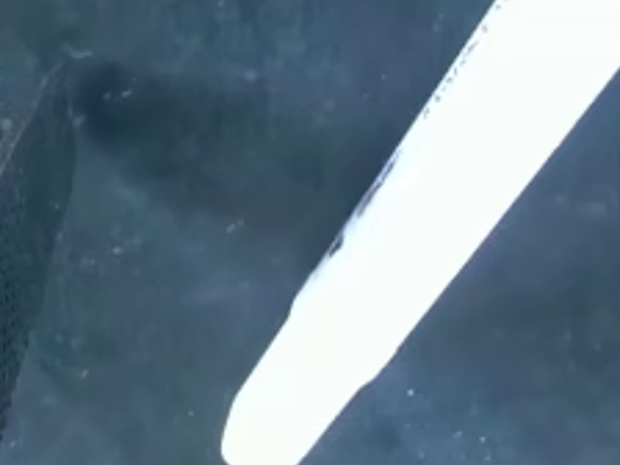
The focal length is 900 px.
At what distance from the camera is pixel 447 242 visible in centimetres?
13.1

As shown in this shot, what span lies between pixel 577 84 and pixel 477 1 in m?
0.018

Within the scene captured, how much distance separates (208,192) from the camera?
134 millimetres

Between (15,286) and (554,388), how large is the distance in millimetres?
90

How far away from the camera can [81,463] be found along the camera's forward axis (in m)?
0.173

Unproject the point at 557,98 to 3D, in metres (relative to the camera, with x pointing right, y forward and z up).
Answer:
(0.033, 0.118, 0.018)

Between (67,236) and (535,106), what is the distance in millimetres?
74

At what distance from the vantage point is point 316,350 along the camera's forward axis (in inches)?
5.70

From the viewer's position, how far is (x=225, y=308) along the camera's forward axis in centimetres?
14.7

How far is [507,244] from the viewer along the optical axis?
135mm

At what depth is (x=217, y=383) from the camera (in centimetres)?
15.7

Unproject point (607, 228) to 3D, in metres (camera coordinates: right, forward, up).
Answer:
(0.044, 0.131, 0.001)

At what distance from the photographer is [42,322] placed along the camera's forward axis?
15.3cm

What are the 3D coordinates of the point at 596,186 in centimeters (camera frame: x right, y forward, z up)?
(4.1, 12.7, 0.7)

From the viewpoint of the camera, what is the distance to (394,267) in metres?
0.134

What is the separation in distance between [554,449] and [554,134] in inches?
2.55

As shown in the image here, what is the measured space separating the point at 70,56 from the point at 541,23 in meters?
0.063

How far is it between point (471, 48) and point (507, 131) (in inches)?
0.50
